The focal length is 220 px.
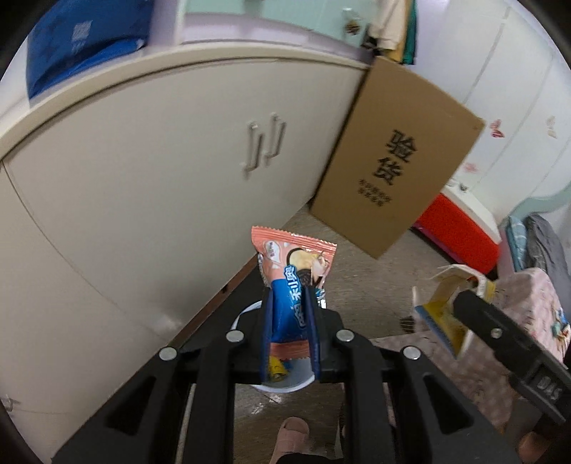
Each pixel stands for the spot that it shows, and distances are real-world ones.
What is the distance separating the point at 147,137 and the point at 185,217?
0.171 m

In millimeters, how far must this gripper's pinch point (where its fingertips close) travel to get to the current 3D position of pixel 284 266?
19

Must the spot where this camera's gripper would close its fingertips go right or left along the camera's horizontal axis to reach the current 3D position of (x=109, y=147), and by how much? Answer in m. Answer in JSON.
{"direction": "left", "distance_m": 0.175}

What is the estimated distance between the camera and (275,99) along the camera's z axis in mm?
339

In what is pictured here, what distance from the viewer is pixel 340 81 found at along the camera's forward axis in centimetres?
49.4

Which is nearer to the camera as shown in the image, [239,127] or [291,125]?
[239,127]

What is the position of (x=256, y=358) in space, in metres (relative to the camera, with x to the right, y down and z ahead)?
(-0.011, 0.042, 0.068)

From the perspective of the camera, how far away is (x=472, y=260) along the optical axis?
3.414 feet

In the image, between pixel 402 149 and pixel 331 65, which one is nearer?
pixel 331 65

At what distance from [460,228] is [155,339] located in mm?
1512

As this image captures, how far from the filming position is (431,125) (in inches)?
21.39

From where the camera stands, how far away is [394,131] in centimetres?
64.2

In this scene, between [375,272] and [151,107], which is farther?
[375,272]

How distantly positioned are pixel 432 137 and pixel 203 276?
84.3cm

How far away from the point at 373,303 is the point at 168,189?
92.3 centimetres

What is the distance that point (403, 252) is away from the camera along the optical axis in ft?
3.740

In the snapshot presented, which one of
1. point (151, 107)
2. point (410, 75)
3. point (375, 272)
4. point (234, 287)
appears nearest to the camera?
point (151, 107)

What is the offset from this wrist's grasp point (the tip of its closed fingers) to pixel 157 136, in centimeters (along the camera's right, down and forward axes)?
(-14.6, -15.0, 6.7)

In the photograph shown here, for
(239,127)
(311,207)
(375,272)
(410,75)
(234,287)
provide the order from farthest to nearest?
(311,207)
(375,272)
(234,287)
(410,75)
(239,127)

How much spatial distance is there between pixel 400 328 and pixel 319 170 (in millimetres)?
807

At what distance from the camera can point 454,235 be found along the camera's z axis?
105.1 centimetres

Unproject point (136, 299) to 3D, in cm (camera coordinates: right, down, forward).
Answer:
(-27.6, 11.2, 32.4)

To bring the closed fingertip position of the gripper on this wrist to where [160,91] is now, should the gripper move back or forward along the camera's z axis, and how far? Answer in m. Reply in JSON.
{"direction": "forward", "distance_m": 0.029}

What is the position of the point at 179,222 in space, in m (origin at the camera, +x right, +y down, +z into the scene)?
(-0.177, -0.026, 0.333)

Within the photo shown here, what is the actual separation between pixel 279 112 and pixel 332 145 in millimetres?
514

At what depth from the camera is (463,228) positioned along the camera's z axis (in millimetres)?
986

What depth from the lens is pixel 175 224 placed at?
1.069ft
